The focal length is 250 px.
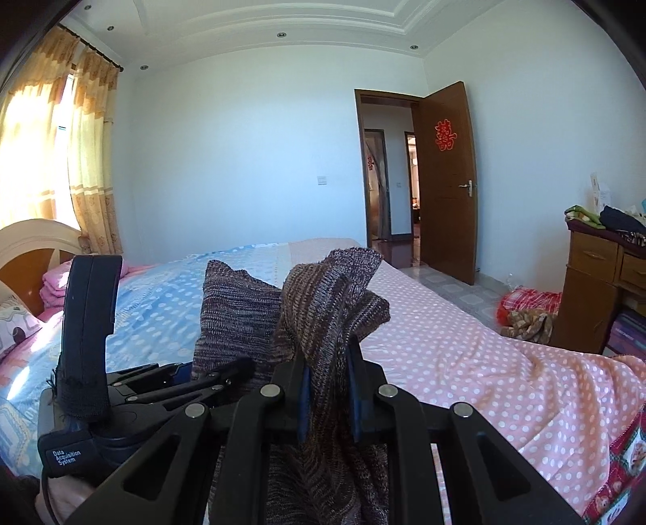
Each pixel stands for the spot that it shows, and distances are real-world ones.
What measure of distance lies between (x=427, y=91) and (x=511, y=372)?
3196mm

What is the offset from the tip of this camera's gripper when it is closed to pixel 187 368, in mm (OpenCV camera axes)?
(-113, 37, 38)

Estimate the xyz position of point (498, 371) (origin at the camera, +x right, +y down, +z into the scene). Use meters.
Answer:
(0.286, 0.156, 0.316)

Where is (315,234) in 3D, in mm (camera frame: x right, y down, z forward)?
(-103, -438, 2484)

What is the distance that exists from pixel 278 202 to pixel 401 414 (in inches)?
96.40

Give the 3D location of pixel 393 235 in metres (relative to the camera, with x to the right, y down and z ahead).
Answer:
(1.200, -0.757, 4.268)

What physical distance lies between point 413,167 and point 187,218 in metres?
3.803

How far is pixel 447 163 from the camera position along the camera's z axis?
83.58 inches

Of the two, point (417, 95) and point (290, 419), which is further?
point (417, 95)

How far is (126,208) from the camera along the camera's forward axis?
182.4cm

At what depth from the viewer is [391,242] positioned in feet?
13.957

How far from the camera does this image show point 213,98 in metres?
1.871

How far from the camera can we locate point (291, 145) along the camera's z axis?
2.189m

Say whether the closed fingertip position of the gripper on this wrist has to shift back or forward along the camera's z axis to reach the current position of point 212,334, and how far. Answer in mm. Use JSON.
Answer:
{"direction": "forward", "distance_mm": 28}

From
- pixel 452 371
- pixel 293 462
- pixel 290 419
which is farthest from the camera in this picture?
pixel 452 371

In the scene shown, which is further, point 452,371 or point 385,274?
point 385,274

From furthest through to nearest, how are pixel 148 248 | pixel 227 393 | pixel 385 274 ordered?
pixel 148 248
pixel 385 274
pixel 227 393

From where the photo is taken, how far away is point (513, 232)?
5.191 ft

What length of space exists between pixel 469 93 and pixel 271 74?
6.544 feet

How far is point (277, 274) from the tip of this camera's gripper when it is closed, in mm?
827

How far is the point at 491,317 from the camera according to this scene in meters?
1.500

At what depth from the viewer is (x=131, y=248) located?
191.8 centimetres

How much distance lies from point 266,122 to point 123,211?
1.679m

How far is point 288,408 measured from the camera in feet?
0.228

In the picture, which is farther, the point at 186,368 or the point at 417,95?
the point at 417,95

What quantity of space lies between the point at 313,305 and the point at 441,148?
2742mm

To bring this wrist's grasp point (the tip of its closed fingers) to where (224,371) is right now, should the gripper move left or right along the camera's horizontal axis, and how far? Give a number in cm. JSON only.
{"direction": "left", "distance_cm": 6.4}
